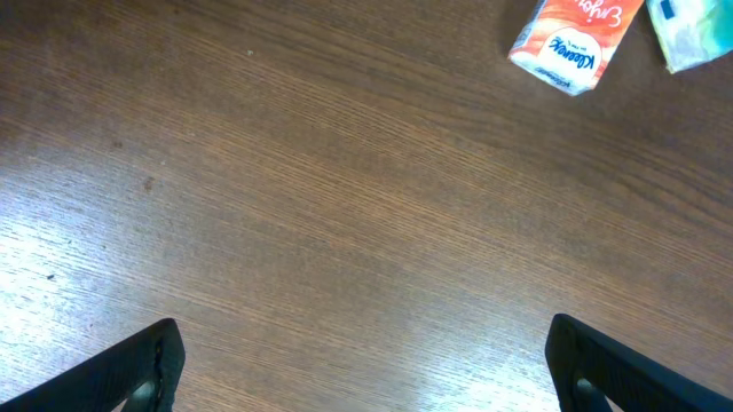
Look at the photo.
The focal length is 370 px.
range to point (244, 54): 9.6 in
dist point (244, 54) to point (289, 201): 4.0 in
depth of point (205, 69): 9.5 in
point (448, 179) range from camera: 10.2 in
point (76, 279) camera range: 9.9 in
